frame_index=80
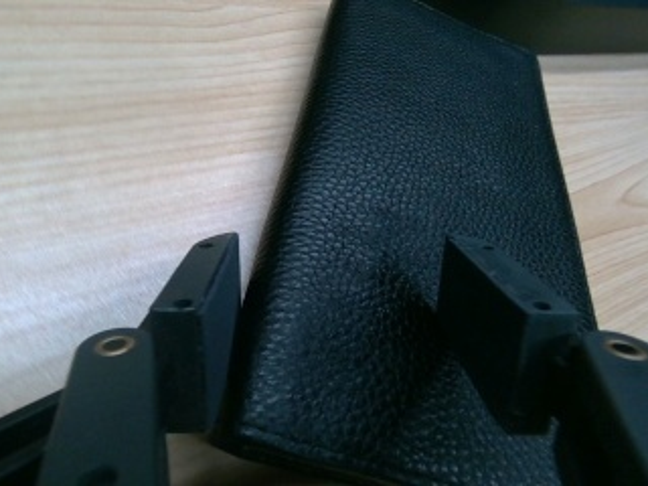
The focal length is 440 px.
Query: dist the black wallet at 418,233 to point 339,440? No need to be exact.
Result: 0.06 metres
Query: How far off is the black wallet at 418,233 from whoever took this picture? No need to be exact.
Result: 0.11 metres
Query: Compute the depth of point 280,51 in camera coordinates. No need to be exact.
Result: 0.17 metres
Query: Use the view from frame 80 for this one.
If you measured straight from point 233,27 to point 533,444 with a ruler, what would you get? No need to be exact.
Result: 0.17 metres
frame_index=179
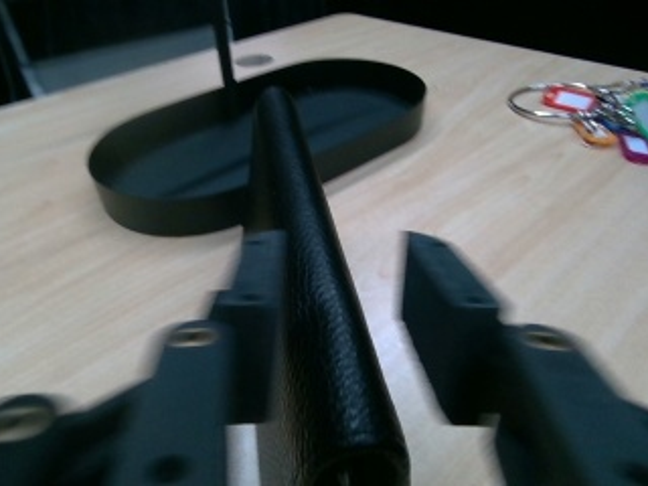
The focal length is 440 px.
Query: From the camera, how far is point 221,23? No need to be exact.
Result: 0.36 metres
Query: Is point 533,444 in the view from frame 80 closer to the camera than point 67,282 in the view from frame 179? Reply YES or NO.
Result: YES
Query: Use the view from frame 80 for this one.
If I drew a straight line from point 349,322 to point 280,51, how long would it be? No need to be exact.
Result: 0.13 metres
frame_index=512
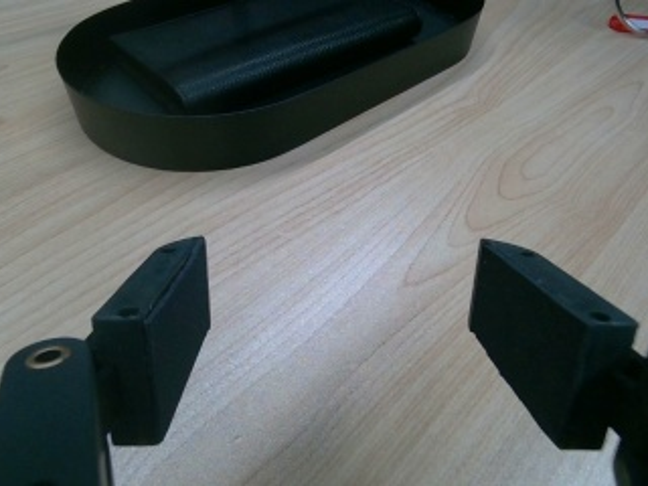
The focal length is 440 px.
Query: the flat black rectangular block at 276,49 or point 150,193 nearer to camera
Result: point 150,193
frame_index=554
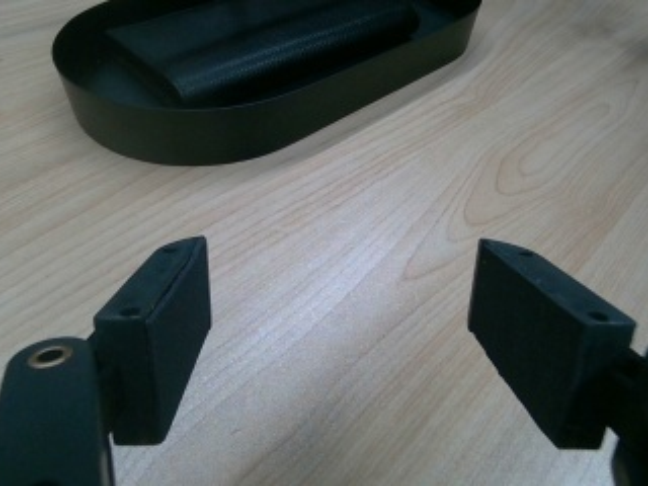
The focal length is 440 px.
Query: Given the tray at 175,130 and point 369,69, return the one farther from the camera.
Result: point 369,69
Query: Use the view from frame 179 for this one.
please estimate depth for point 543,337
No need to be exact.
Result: 0.07 metres
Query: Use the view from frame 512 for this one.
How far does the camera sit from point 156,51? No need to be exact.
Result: 0.25 metres
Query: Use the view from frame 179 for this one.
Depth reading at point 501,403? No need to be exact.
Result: 0.07 metres
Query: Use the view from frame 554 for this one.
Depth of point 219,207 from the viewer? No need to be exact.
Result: 0.20 metres
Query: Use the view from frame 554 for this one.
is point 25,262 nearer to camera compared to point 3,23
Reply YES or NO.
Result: YES
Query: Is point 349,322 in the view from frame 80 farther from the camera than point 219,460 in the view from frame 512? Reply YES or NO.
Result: NO
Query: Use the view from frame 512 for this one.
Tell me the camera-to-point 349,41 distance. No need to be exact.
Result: 0.28 metres
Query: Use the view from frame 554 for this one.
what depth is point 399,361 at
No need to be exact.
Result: 0.15 metres
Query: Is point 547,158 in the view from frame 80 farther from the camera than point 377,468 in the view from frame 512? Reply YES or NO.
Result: YES
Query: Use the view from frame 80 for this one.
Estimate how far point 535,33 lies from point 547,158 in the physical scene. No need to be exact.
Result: 0.10 metres
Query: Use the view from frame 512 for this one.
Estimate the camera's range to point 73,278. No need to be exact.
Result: 0.17 metres
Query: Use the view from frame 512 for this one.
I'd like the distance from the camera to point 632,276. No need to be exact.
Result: 0.19 metres
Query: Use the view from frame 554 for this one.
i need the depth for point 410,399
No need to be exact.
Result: 0.14 metres
